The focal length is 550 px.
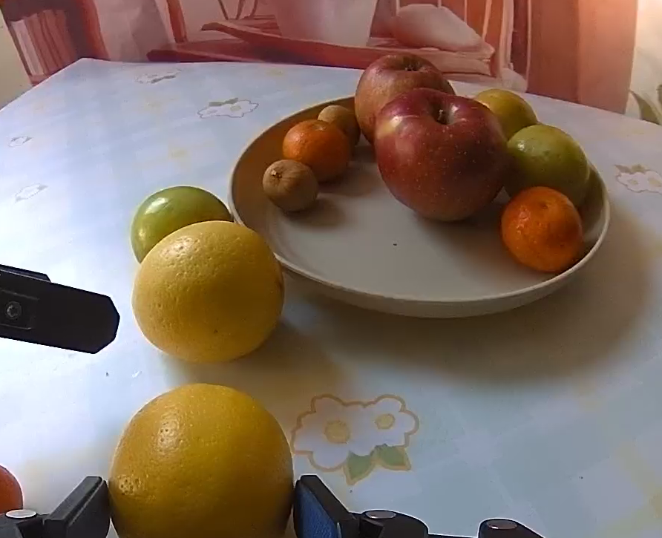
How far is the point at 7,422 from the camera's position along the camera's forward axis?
20.5 centimetres

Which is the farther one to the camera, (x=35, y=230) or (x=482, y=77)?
(x=482, y=77)

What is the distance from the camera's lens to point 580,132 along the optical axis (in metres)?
0.367

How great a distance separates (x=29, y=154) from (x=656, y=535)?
482 mm

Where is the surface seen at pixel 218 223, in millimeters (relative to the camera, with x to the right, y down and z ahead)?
(-43, -18, 211)

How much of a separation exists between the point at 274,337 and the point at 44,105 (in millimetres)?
425

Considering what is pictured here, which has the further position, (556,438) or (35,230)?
(35,230)

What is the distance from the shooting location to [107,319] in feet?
0.519

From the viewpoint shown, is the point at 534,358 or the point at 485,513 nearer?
the point at 485,513

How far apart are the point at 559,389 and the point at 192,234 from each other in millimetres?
155

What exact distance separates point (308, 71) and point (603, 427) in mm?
380

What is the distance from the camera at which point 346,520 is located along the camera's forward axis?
3.81 inches

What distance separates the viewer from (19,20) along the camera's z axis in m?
0.685

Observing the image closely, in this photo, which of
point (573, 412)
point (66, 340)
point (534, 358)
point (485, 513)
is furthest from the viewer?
point (534, 358)

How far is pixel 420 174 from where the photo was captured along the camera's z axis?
24.5 cm

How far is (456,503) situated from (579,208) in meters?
0.168

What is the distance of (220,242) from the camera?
20.1 centimetres

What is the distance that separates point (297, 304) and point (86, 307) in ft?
0.369

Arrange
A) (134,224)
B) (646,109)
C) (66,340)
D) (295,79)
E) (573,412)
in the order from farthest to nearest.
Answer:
(646,109), (295,79), (134,224), (573,412), (66,340)

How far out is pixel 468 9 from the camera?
498 millimetres

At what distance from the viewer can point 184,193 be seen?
24.8cm

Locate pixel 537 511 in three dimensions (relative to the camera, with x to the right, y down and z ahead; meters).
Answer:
(0.075, 0.077, 0.168)

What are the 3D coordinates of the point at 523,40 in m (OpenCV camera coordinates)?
(0.201, -0.230, 0.500)
